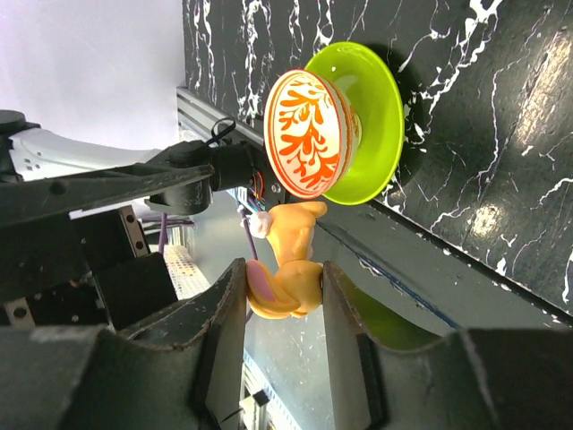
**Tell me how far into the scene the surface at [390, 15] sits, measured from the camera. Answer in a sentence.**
The z-distance from the camera to the surface at [390, 15] is 11.1 in.

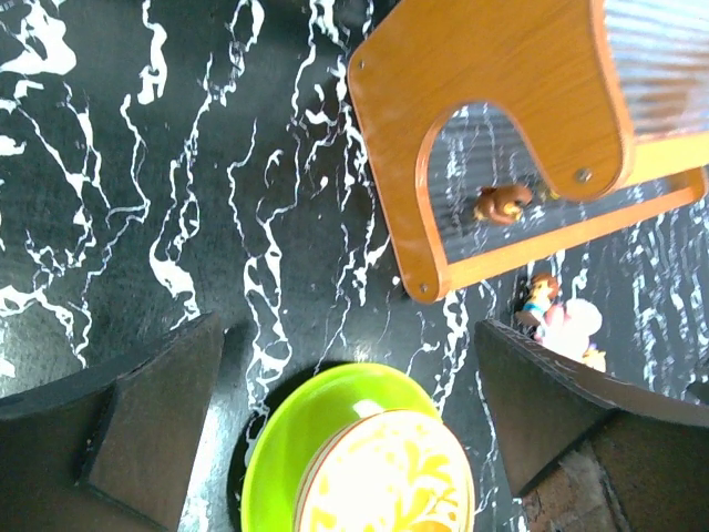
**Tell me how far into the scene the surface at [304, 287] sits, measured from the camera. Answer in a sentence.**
The z-distance from the camera to the surface at [304, 287] is 11.3 in.

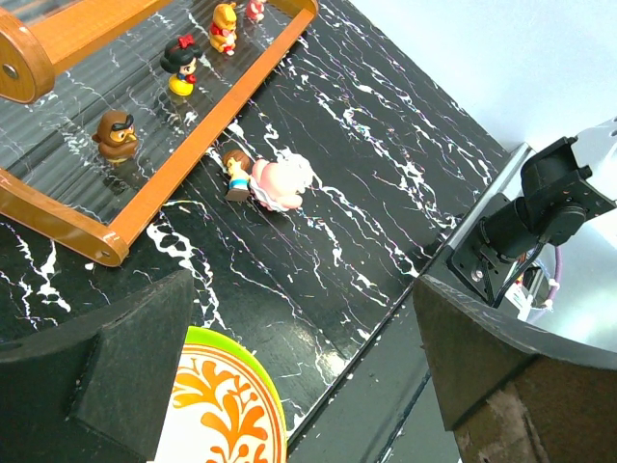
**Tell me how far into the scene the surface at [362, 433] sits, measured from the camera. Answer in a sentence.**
The z-distance from the camera to the surface at [362, 433] is 11.8 in.

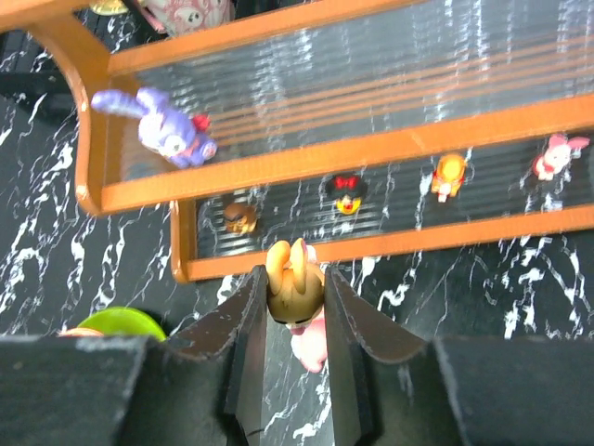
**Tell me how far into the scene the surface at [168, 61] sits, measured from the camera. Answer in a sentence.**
The z-distance from the camera to the surface at [168, 61] is 12.0 in.

